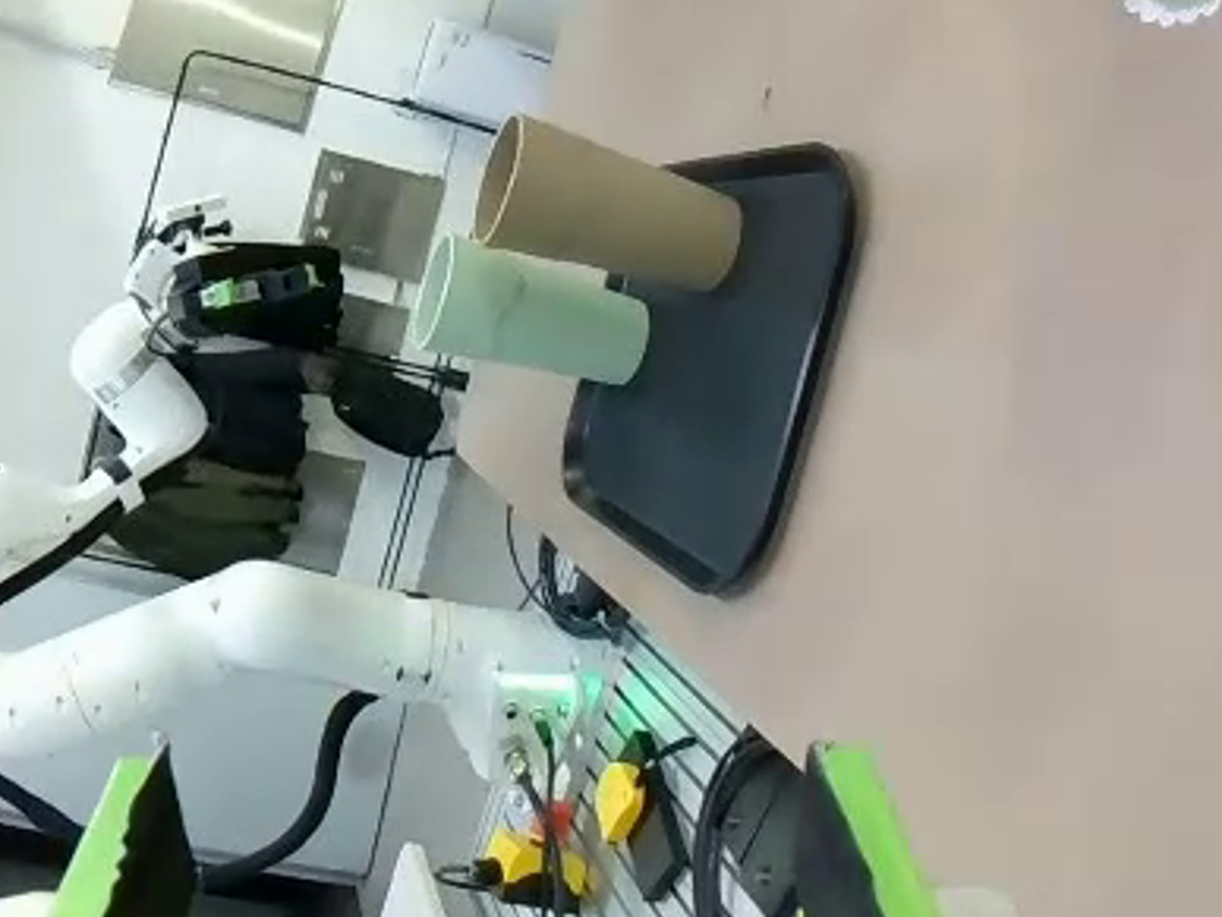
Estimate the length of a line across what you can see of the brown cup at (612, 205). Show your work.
Actual span: about 7.1 cm
Endpoints: (597, 266), (625, 156)
Span in pixels = sqrt((625 - 597)^2 + (266 - 156)^2) = 114 px
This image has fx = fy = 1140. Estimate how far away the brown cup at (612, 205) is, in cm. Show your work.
Distance = focal length * actual span / span in pixels = 1140 * 7.1 / 114 = 71.0 cm
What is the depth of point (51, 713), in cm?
100.5
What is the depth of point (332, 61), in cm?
430.7
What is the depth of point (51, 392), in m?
4.311
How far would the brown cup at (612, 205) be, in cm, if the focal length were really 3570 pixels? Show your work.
Distance = focal length * actual span / span in pixels = 3570 * 7.1 / 114 = 222.3 cm
